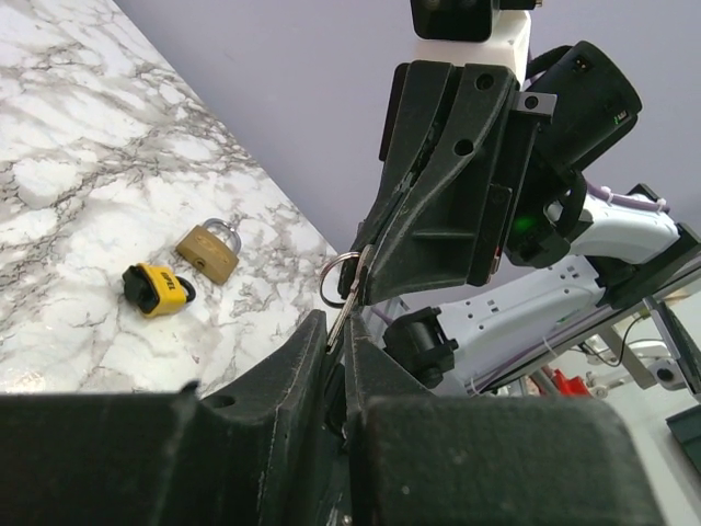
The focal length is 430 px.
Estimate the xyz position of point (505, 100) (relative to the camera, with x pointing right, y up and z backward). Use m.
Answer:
(0.067, 0.074, -0.188)

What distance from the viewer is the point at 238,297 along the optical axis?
513 mm

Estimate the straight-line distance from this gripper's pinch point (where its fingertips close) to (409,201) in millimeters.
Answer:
58

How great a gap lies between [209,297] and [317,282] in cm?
22.4

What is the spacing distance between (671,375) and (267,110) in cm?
86.7

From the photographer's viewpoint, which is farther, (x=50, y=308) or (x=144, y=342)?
(x=144, y=342)

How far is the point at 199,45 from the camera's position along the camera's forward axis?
0.75m

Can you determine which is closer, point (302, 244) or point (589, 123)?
point (589, 123)

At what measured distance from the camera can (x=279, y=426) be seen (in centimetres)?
6.1

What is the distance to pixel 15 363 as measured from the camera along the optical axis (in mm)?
295

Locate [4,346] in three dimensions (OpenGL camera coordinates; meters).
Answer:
(-0.243, -0.055, -0.296)

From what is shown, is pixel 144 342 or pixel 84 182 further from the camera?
pixel 84 182

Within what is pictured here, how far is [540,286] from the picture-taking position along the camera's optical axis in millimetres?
510

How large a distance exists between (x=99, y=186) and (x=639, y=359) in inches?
35.68

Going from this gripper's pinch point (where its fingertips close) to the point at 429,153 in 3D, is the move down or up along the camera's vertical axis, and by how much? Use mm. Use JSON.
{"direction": "up", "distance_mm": 69}

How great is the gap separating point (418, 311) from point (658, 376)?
55.9cm

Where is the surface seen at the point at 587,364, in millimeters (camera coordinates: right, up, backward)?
(779, -320, -1416)

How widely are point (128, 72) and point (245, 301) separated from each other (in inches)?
15.49

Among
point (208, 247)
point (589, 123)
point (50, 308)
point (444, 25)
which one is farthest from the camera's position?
point (208, 247)

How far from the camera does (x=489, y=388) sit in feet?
2.81

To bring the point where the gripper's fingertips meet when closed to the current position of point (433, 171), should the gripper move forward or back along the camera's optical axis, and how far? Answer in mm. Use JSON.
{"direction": "forward", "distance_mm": 30}

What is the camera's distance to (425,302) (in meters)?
0.85

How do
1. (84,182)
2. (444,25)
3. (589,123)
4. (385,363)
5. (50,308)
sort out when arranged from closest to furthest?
(385,363)
(444,25)
(589,123)
(50,308)
(84,182)

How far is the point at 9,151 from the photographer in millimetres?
392

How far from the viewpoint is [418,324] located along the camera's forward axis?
51.8cm

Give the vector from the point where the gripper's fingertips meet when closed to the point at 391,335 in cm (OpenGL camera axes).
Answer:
(5.4, -6.5, -38.4)

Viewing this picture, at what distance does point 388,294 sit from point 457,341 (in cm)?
36.1
